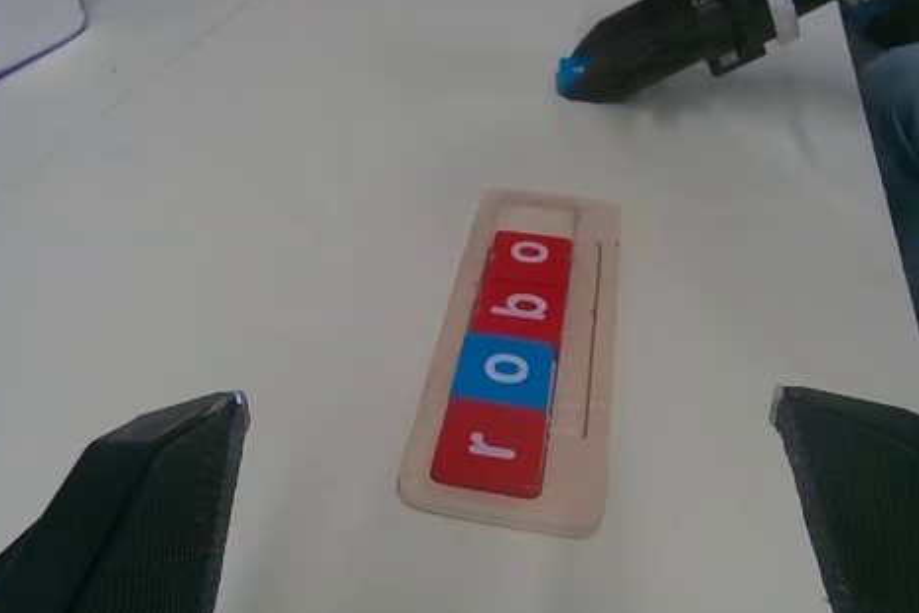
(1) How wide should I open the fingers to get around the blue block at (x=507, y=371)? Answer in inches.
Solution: 1.1 in
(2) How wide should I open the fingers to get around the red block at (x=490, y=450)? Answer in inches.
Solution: 1.1 in
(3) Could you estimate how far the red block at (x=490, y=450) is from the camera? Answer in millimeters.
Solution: 205 mm
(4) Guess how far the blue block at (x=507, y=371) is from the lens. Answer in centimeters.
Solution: 22.4 cm
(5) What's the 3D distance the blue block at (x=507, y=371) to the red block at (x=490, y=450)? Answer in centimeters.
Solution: 2.9 cm
